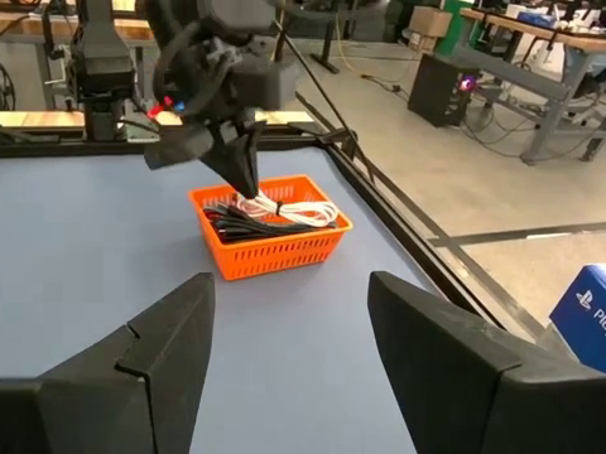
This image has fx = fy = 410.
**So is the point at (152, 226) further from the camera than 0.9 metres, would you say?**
no

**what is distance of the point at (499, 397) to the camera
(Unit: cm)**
6.2 centimetres

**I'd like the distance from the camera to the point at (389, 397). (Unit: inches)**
13.8 inches

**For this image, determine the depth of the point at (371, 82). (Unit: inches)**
159.6 inches

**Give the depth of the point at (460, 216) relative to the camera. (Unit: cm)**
219.5 centimetres

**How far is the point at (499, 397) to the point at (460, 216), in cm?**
226.6 centimetres

